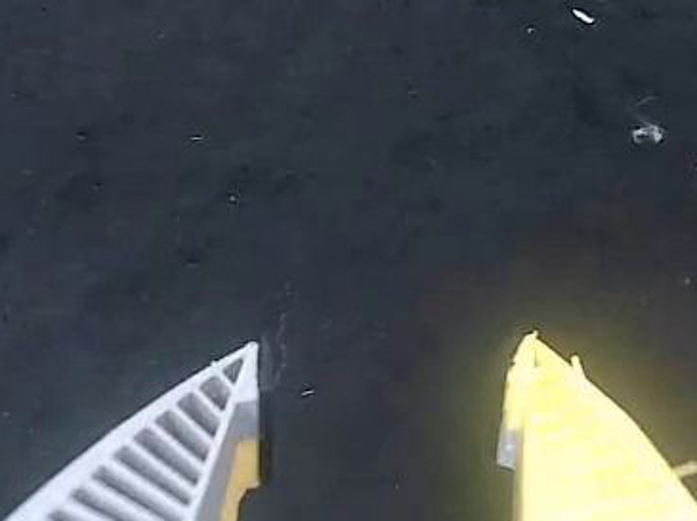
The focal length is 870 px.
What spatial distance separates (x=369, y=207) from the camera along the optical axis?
225 millimetres

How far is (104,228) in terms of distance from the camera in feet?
0.714

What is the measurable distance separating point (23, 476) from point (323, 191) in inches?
3.91

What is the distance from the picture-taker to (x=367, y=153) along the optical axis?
0.749 ft

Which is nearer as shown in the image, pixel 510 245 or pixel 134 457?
pixel 134 457

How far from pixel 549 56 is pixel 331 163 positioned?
0.226 feet

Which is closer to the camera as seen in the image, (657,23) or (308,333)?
(308,333)

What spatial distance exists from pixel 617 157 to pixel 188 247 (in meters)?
0.118

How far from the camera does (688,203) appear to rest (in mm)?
235

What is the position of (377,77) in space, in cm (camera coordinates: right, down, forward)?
(0.8, -4.9, 23.3)

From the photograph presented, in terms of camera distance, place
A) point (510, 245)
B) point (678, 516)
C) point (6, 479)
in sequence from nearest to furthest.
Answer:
point (678, 516) < point (6, 479) < point (510, 245)

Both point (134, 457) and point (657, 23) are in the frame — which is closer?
point (134, 457)

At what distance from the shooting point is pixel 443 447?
8.48 inches

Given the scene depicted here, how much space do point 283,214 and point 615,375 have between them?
95mm

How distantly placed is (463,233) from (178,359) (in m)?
0.079

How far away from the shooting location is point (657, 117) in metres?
0.239

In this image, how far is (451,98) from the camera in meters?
0.234

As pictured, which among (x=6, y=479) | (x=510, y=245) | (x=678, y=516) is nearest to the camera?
(x=678, y=516)

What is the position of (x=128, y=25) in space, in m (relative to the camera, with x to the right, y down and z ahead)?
(-0.058, -0.062, 0.229)

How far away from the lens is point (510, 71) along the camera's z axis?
0.779 ft

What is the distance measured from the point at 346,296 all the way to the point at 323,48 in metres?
0.068

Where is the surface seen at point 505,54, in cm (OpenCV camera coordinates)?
(4.3, -5.7, 23.8)

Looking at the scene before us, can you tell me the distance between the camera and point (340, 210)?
8.83 inches
